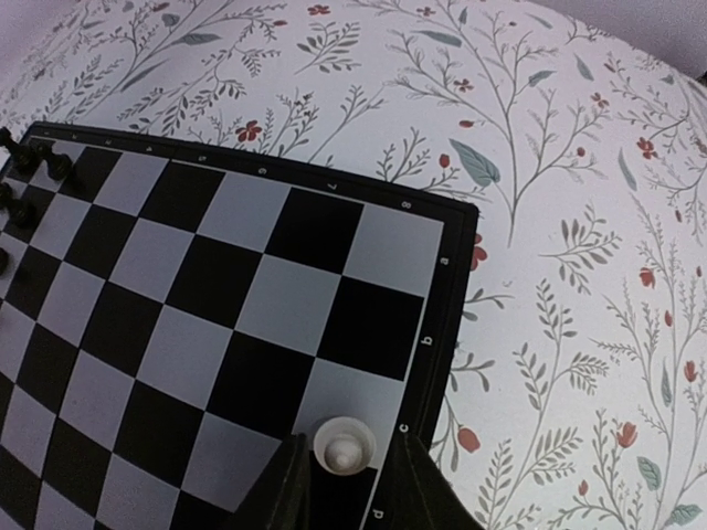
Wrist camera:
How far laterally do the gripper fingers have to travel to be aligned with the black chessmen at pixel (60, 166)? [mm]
Left: 156 mm.
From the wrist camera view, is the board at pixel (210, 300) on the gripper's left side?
Yes.
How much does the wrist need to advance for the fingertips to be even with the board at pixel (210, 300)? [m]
~0.052 m.
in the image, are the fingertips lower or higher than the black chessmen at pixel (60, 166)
Lower.
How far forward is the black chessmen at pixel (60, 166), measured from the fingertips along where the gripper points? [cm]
~10.0 cm.
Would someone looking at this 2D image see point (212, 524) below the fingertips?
Yes.
